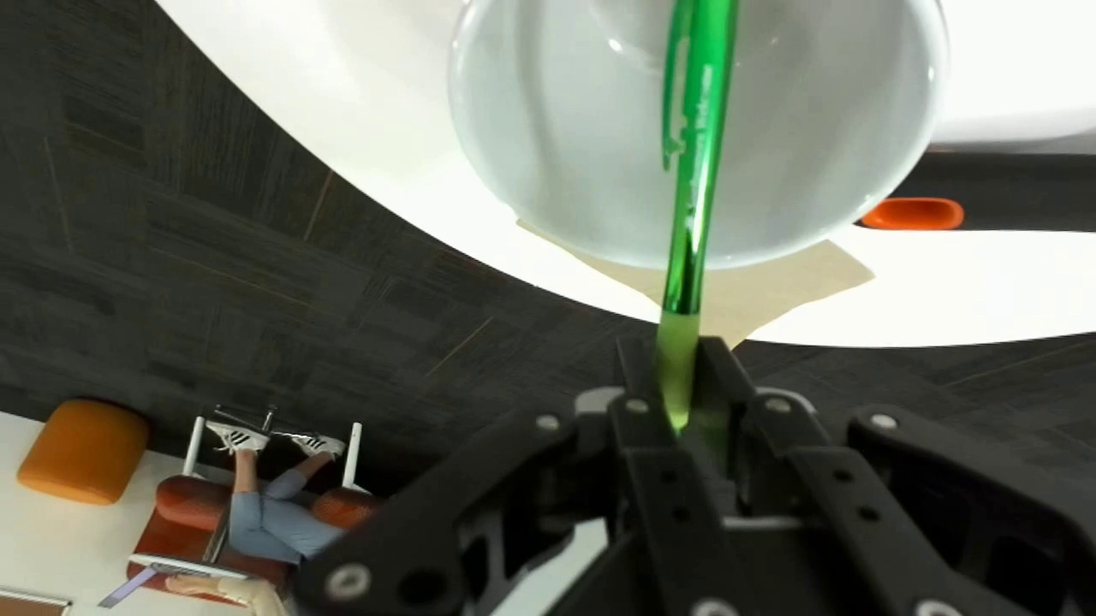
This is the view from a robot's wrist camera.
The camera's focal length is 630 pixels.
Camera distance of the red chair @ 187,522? 344.7cm
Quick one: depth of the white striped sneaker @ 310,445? 366.3cm
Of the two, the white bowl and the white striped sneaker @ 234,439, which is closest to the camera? the white bowl
